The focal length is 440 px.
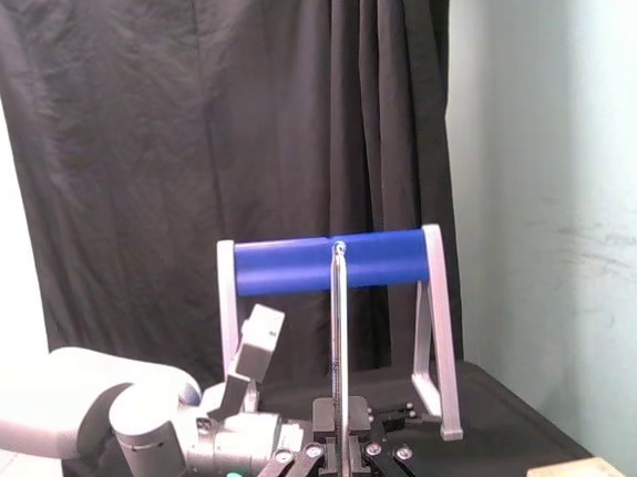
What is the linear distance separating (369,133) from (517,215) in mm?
418

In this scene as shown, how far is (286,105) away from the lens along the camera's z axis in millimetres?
1223

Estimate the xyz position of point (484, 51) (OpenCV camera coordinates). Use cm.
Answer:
(43.0, -48.4, 114.4)

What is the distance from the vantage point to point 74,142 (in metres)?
1.374

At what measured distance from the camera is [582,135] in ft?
2.773

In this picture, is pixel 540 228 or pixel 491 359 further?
pixel 491 359

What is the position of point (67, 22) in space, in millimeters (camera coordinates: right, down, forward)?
(-766, -658, 1331)

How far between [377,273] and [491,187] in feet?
2.399

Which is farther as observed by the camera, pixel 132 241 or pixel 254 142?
pixel 132 241

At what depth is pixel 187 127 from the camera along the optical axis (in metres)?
1.279

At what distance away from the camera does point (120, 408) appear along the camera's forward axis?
0.380 m

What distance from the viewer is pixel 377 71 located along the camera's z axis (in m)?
0.972

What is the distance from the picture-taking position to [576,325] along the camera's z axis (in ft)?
2.978

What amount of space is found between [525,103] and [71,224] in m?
1.362

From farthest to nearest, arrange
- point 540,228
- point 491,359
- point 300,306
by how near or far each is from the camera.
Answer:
point 491,359
point 300,306
point 540,228

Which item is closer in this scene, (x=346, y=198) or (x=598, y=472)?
(x=598, y=472)

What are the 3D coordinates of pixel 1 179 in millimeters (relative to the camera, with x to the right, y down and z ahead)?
(-1009, -187, 1371)

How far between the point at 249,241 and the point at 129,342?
54.3 cm

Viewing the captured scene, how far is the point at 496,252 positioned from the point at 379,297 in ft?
1.149

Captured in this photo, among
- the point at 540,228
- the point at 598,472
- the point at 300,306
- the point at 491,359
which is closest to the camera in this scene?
the point at 598,472

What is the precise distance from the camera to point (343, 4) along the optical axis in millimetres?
1045

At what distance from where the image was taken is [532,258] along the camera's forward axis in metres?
1.033

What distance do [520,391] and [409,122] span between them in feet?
2.514
